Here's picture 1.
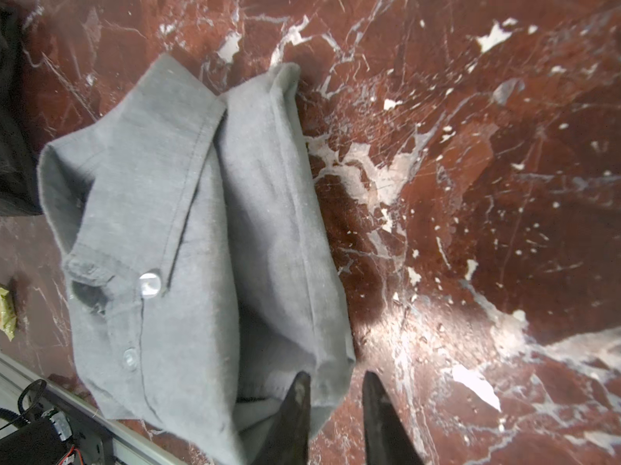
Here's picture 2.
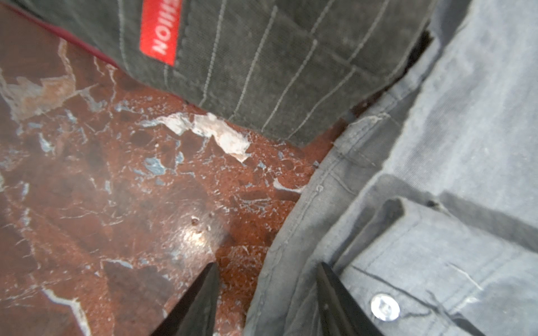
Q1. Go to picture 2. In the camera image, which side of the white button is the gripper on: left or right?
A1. left

